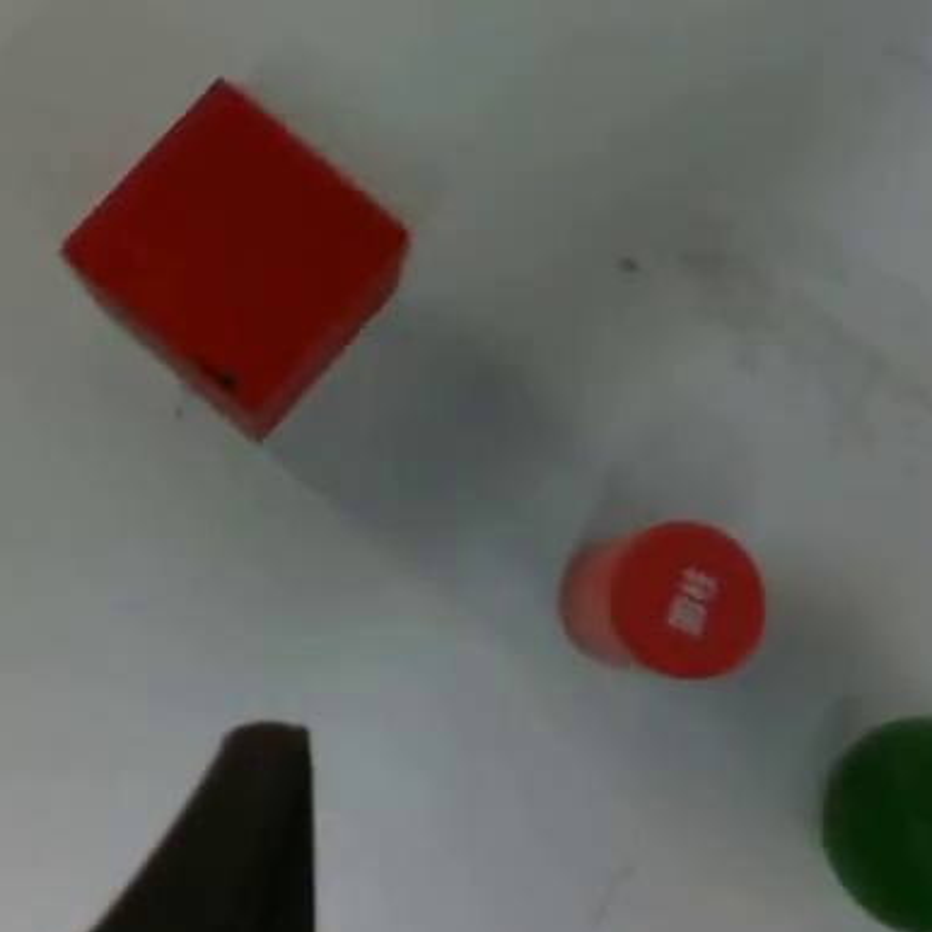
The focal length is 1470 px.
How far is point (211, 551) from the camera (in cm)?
31.9
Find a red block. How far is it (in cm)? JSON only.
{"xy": [237, 249], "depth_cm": 28.0}
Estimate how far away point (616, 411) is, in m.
0.33
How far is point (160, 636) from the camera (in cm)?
31.5
